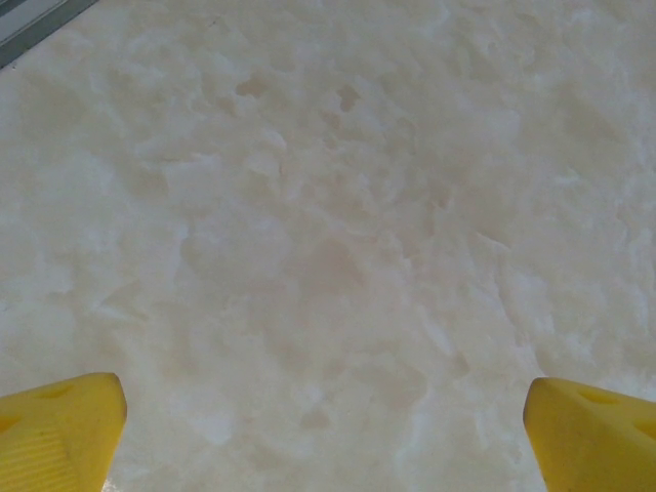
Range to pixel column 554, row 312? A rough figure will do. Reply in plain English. About 22cm from the camera.
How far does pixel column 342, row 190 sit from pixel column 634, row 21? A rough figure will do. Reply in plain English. About 23cm apart.
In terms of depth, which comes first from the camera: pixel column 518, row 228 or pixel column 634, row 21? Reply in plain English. Should be pixel column 518, row 228.
